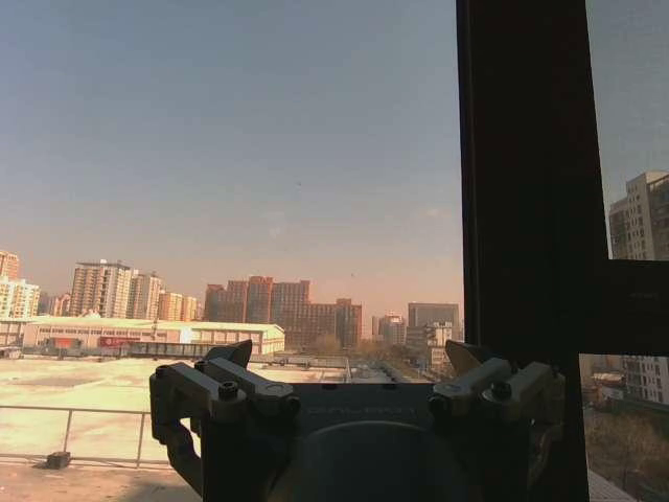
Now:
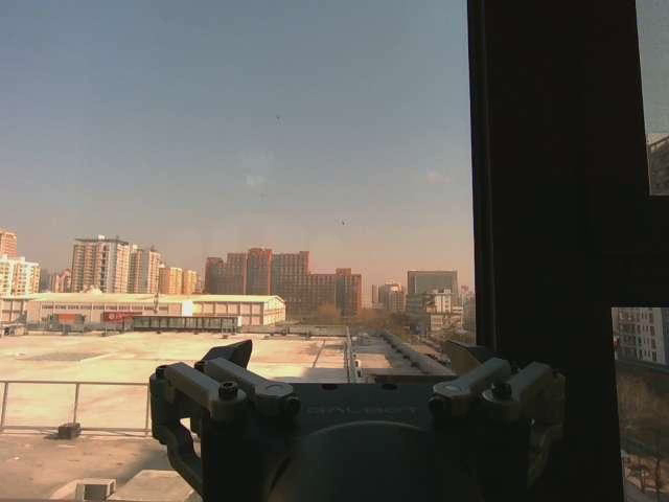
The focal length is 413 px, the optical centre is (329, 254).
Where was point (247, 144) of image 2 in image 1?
[252, 174]
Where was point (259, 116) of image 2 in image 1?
[266, 147]
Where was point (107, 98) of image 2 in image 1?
[115, 124]
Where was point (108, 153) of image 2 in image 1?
[113, 177]
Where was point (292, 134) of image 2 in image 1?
[297, 165]
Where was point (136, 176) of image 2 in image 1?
[140, 201]
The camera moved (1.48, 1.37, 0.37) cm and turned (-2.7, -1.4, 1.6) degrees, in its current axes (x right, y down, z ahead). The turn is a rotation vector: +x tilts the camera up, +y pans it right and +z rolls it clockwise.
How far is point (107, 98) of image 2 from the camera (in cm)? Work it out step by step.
In image 1: (115, 124)
Lens distortion: small
Corrected for the turn = (115, 124) rotated by (2.7, 1.4, -1.6) degrees = (121, 110)
Parallax in x = 121 - 107 = 14 px
Pixels from centre = 121 - 329 = -208 px
Depth = (focal length * move right - pixels from centre * move ahead) / parallax = (413 * 1.48 - (-208) * 0.37) / 14 = (611.24 - (-76.96)) / 14 = 688.2 / 14 = 49.2 cm
